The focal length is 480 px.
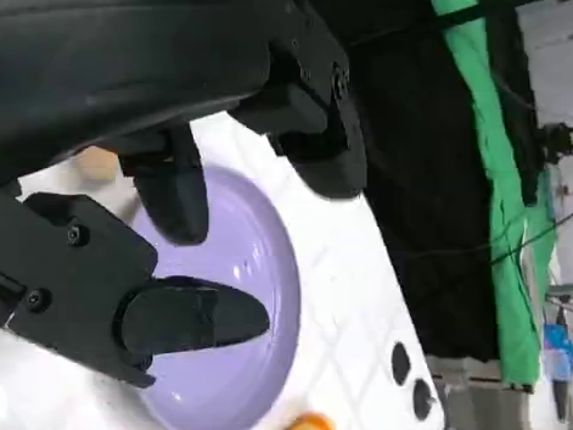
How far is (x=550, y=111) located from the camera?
1.844 metres

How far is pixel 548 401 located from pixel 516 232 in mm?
520

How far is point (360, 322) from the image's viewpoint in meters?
0.579

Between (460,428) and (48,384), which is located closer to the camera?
(48,384)

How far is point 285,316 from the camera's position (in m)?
0.420

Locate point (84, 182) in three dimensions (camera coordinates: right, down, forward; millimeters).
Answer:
(-126, -21, 297)

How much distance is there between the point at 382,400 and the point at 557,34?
168.9cm

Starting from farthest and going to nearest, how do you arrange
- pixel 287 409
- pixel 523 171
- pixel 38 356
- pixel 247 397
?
1. pixel 523 171
2. pixel 287 409
3. pixel 247 397
4. pixel 38 356

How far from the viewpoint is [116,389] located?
293mm

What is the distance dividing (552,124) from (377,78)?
643mm

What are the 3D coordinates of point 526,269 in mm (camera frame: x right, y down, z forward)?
(514, 118, 1035)

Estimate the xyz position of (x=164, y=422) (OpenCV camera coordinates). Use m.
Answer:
(-0.073, 0.124, 0.285)

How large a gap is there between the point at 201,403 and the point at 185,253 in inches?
4.21

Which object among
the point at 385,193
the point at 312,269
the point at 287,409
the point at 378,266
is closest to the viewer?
the point at 287,409

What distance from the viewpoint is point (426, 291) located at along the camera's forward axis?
1.015 m

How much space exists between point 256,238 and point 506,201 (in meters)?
0.692

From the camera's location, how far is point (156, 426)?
31.3 cm

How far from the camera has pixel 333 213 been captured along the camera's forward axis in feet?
1.859

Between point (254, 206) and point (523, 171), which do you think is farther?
point (523, 171)

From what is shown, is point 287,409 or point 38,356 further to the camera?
point 287,409

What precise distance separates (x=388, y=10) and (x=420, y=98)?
170mm

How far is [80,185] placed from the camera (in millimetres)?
295

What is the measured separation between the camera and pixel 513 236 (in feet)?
3.161
